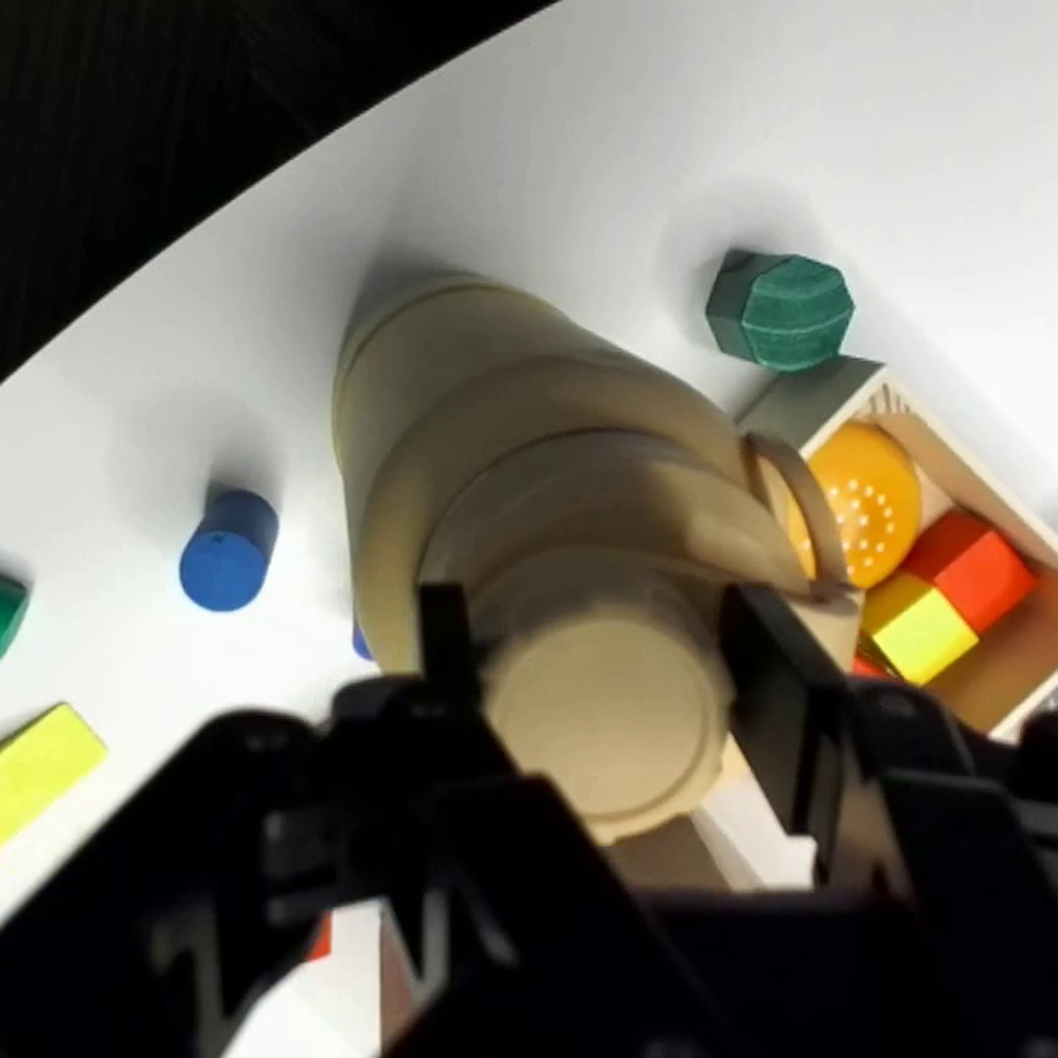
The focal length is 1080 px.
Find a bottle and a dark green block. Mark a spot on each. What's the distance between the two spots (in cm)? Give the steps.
Bottle: pixel (459, 384), depth ≈ 23.3 cm
Dark green block: pixel (779, 309), depth ≈ 37.0 cm
Difference across the image ≈ 12.6 cm
Depth difference = 37.0 - 23.3 = 13.7 cm
Distance = √(difference across the image² + depth difference²) = √(12.6² + 13.7²) = 18.6 cm
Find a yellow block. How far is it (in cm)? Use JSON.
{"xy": [21, 781], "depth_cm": 43.5}
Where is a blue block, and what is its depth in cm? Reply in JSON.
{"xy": [225, 557], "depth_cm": 36.7}
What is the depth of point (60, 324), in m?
1.166
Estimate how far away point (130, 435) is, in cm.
41.4
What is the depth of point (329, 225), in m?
0.397
